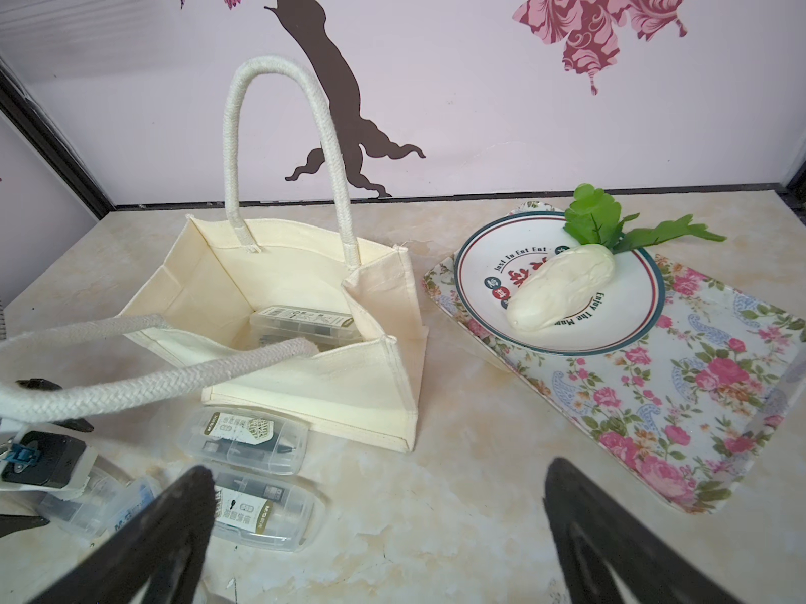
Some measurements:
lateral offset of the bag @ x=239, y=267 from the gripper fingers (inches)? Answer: Close to 6.0 in to the left.
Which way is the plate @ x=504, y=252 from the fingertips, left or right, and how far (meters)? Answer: Should be 0.150 m to the right.
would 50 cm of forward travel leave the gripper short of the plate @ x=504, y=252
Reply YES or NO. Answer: NO
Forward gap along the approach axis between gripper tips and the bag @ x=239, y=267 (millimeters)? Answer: 266 mm.
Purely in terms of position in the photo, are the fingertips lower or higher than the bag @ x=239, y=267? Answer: The fingertips are lower in the photo.
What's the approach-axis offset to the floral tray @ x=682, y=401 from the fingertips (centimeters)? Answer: About 15.6 cm along the axis.
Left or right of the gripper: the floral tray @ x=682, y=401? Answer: Right, that's it.
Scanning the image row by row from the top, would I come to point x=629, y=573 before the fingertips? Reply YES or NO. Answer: NO.
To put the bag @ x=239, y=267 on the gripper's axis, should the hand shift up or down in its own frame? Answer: In the gripper frame, pointing straight at the bag @ x=239, y=267 requires the gripper to move down.
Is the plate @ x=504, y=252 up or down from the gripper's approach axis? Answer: In the end effector's frame, pointing straight at the plate @ x=504, y=252 requires the gripper to move down.
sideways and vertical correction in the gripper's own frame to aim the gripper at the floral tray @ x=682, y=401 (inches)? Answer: The gripper should go 10.0 in to the right and 4.6 in down.
